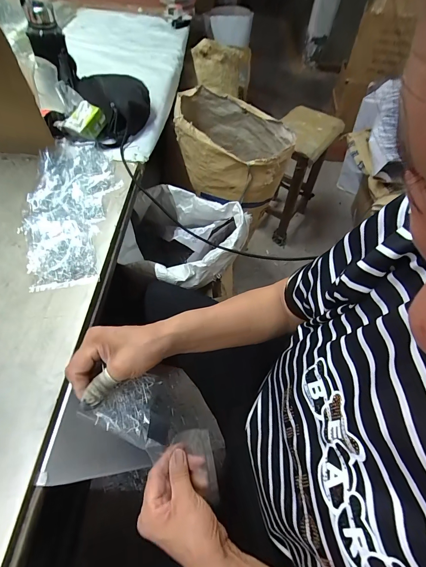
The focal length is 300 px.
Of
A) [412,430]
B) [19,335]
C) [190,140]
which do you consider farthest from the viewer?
[190,140]

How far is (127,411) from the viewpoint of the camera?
13.18 inches

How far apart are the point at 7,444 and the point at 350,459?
1.142ft

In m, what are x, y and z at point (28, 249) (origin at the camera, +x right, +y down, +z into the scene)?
(-0.293, -0.054, 0.472)

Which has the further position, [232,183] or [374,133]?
[374,133]

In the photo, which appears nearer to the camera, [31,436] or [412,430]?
[412,430]

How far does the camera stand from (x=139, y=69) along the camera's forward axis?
98.8 centimetres

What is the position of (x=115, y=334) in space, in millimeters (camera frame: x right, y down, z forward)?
(-106, 55, 323)

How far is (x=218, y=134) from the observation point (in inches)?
44.08

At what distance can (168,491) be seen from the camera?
0.327 m

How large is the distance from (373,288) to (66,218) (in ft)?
1.539

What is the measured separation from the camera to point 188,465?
34.3 centimetres

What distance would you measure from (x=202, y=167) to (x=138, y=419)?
2.454 ft

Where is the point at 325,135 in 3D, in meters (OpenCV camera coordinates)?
(0.476, -0.629, 1.255)

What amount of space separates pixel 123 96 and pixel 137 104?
3.3 cm

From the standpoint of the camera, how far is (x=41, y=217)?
0.496 m

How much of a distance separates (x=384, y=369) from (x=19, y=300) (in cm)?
45.2

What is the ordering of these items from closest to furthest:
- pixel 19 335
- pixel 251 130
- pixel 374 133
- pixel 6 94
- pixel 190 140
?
1. pixel 19 335
2. pixel 6 94
3. pixel 190 140
4. pixel 251 130
5. pixel 374 133

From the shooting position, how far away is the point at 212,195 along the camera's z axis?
95.8 centimetres

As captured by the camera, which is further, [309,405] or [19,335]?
[19,335]

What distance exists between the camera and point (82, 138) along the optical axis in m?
0.625

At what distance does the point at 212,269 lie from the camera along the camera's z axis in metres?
0.644
